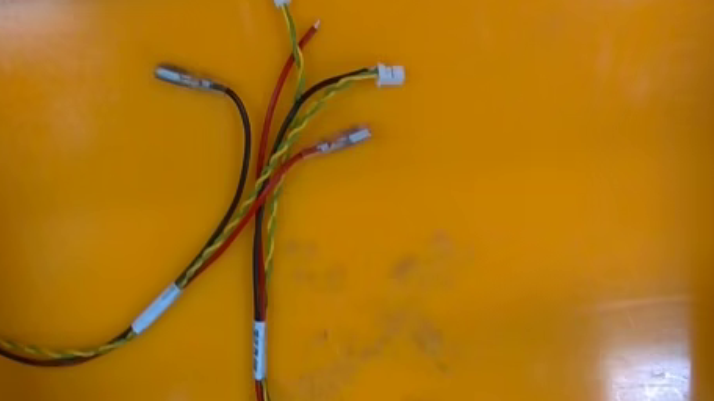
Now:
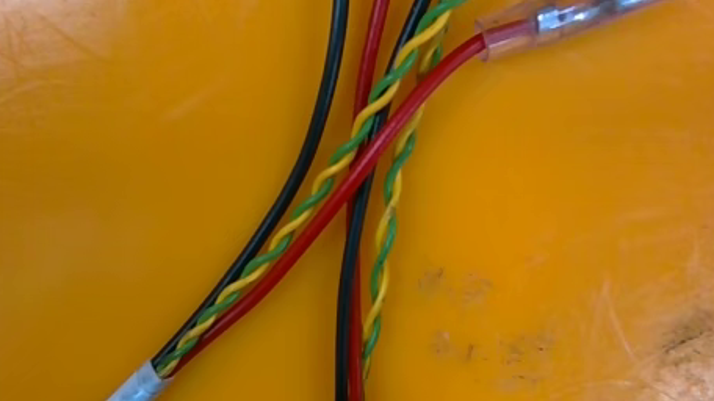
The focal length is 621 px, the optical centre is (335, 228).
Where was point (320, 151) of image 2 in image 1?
[243, 194]
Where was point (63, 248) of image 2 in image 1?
[137, 235]
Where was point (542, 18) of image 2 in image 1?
[322, 146]
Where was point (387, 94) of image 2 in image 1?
[268, 173]
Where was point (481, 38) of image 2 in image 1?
[301, 153]
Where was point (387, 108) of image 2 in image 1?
[268, 178]
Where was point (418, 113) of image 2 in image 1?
[280, 180]
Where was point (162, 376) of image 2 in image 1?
[180, 288]
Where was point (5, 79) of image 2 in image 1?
[115, 167]
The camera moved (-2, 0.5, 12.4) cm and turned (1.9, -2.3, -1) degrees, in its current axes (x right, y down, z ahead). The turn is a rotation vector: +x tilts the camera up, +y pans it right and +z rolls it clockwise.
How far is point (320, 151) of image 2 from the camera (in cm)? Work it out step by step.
Match in image 1: (243, 194)
Lens distortion: small
With the camera's turn undone = (243, 194) rotated by (-1.9, 2.3, 1) degrees = (269, 213)
Shift in y = 213 − 151 = 62 px
Pixels from centre = 213 − 228 = -15 px
Depth = (focal length × move down − pixels from centre × move ahead) ÷ shift = (621 × 0.5 − (-15) × 12.4) ÷ 62 = (310.5 − (-186)) ÷ 62 = 496.5 ÷ 62 = 8.0 cm
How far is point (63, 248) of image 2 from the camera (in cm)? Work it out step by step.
Match in image 1: (137, 235)
Lens distortion: small
With the camera's turn undone = (137, 235) rotated by (-1.9, 2.3, 1) degrees = (164, 252)
Shift in x = 164 − 63 = 101 px
Pixels from centre = 164 − 335 = -171 px
Depth = (focal length × move right − pixels from centre × move ahead) ÷ shift = (621 × (-2) − (-171) × 12.4) ÷ 101 = (-1242 − (-2120.4)) ÷ 101 = 878.4 ÷ 101 = 8.7 cm
